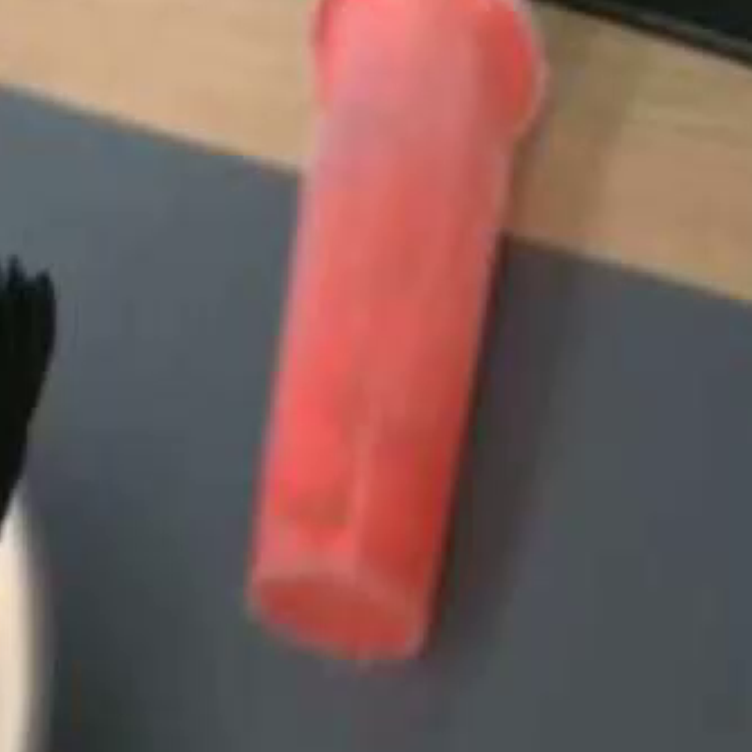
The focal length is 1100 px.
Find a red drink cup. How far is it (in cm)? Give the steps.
Location: (431, 66)
Endpoints: (292, 266), (486, 289)
Apparent size = sqrt((486 - 292)^2 + (289 - 266)^2) = 195 px
Real size: about 6.5 cm
Distance = focal length * real size / apparent size = 1100 * 6.5 / 195 = 36.7 cm
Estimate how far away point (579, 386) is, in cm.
38.9
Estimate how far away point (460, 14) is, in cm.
38.8
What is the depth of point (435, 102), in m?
0.375
